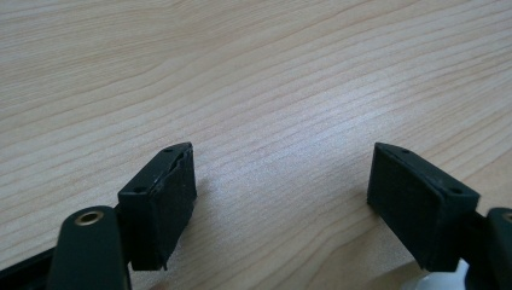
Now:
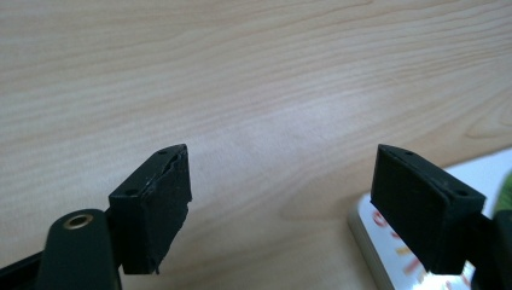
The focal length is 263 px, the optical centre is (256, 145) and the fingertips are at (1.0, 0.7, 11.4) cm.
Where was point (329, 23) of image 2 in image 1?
[340, 26]
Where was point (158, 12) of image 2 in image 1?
[135, 42]
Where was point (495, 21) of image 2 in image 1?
out of view
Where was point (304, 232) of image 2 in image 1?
out of view
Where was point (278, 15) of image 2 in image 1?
[276, 25]
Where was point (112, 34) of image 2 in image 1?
[81, 75]
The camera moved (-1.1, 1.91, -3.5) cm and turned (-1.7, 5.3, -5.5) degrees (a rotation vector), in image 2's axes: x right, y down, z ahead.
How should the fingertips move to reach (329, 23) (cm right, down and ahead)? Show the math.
Same point in image 1: (340, 26)
Lens distortion: small
Without the rotation = (340, 26) rotated by (1.7, -5.3, 5.5) degrees = (326, 27)
Shift in y = 27 - 23 = 4 px, too small to triangulate
Depth by eye ~ 19.3 cm
Right of the camera = (x - centre x) * depth / focal length = (329 - 256) * 19.3 / 263 = 5.4 cm
Down from the camera = (y - centre y) * depth / focal length = (23 - 145) * 19.3 / 263 = -9.0 cm
From the fingertips = (right, down, depth) - fingertips = (5.4, -9.0, 19.3) - (1.0, 0.7, 11.4) = (4.4, -9.7, 7.9) cm
Between the fingers? no
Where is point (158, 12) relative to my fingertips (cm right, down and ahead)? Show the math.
Same point in image 1: (135, 42)
Lens distortion: small
Without the rotation = (135, 42) rotated by (1.7, -5.3, 5.5) degrees = (114, 15)
Shift in x = 114 - 158 = -44 px
Pixels from centre = 114 - 256 = -142 px
Depth = (focal length * move right - pixels from centre * move ahead) / shift = (263 * (-1.1) - (-142) * (-3.5)) / (-44) = (-289.3 - 497) / (-44) = -786.3 / (-44) = 17.9 cm
Right of the camera = (x - centre x) * depth / focal length = (158 - 256) * 17.9 / 263 = -6.7 cm
Down from the camera = (y - centre y) * depth / focal length = (12 - 145) * 17.9 / 263 = -9.1 cm
From the fingertips = (right, down, depth) - fingertips = (-6.7, -9.1, 17.9) - (1.0, 0.7, 11.4) = (-7.7, -9.8, 6.5) cm
Between the fingers? no
